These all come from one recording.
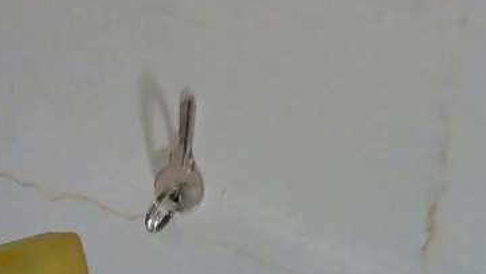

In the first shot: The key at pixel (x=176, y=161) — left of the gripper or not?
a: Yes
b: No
a: Yes
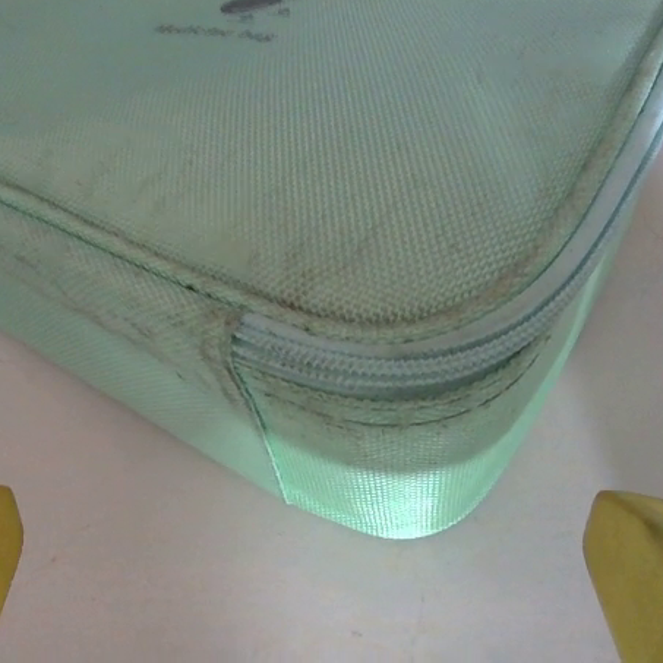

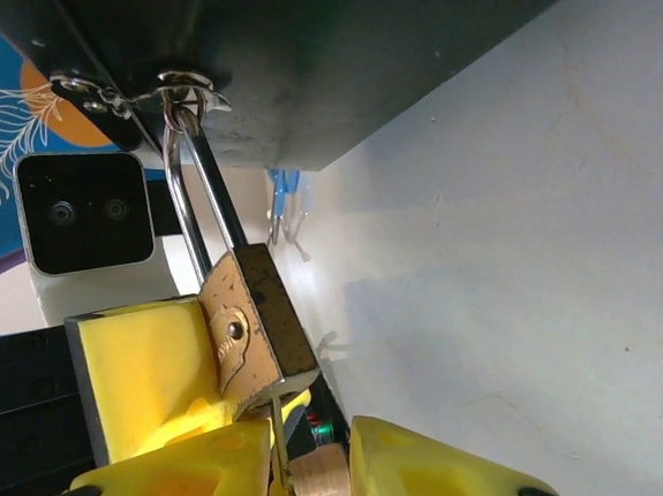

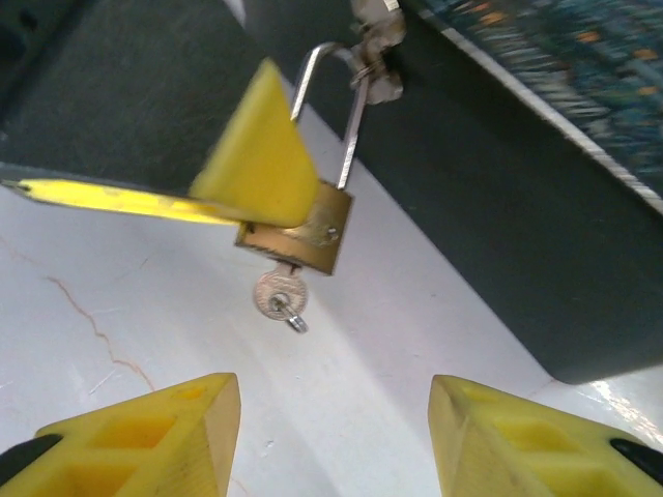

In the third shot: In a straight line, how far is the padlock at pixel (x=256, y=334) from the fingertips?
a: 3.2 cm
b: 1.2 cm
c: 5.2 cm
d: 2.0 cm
a: 3.2 cm
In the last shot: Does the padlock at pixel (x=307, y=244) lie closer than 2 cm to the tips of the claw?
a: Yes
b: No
b: No
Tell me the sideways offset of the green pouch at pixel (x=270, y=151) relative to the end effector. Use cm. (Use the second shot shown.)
0.8 cm left
